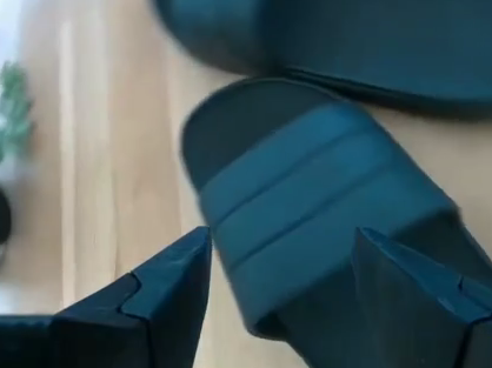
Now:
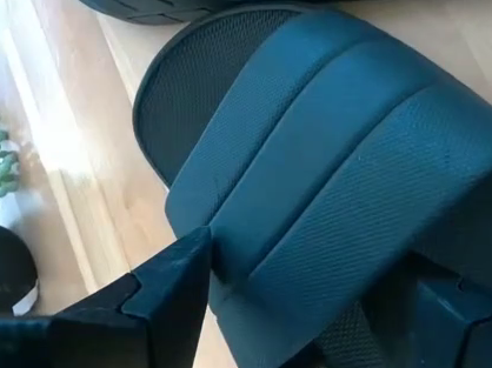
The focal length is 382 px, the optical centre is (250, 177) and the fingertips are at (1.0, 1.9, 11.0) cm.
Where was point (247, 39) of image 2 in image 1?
[293, 105]
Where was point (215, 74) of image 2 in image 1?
[261, 118]
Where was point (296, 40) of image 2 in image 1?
[329, 118]
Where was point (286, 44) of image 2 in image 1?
[322, 119]
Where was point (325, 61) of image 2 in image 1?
[340, 138]
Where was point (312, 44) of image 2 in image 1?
[338, 124]
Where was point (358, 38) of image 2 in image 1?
[368, 129]
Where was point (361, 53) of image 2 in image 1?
[366, 139]
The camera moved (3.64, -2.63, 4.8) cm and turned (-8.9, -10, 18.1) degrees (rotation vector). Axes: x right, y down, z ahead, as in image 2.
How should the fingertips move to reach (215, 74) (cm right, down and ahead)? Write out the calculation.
Match in image 1: (261, 118)
Lens distortion: small
With the camera's turn undone = (261, 118) rotated by (8.9, 10, -18.1) degrees = (300, 43)
Parallax in x = 300 - 215 = 85 px
Pixels from centre = 300 - 250 = 50 px
Depth = (focal length × move right - pixels from centre × move ahead) / parallax = (382 × 3.64 - 50 × 4.8) / 85 = (1390.48 - 240) / 85 = 1150.48 / 85 = 13.5 cm
Right of the camera = (x - centre x) × depth / focal length = (215 - 250) × 13.5 / 382 = -1.2 cm
Down from the camera = (y - centre y) × depth / focal length = (74 - 177) × 13.5 / 382 = -3.6 cm
Offset = (right, down, depth) - fingertips = (-1.2, -3.6, 13.5) - (1.0, 1.9, 11.0) = (-2.2, -5.5, 2.5) cm
Between the fingers? no
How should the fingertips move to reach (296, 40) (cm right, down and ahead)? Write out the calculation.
Match in image 1: (329, 118)
Lens distortion: small
With the camera's turn undone = (329, 118) rotated by (8.9, 10, -18.1) degrees = (371, 16)
Parallax in x = 371 - 296 = 75 px
Pixels from centre = 371 - 250 = 121 px
Depth = (focal length × move right - pixels from centre × move ahead) / parallax = (382 × 3.64 - 121 × 4.8) / 75 = (1390.48 - 580.8) / 75 = 809.68 / 75 = 10.8 cm
Right of the camera = (x - centre x) × depth / focal length = (296 - 250) × 10.8 / 382 = 1.3 cm
Down from the camera = (y - centre y) × depth / focal length = (40 - 177) × 10.8 / 382 = -3.9 cm
Offset = (right, down, depth) - fingertips = (1.3, -3.9, 10.8) - (1.0, 1.9, 11.0) = (0.3, -5.8, -0.2) cm
Between the fingers? no
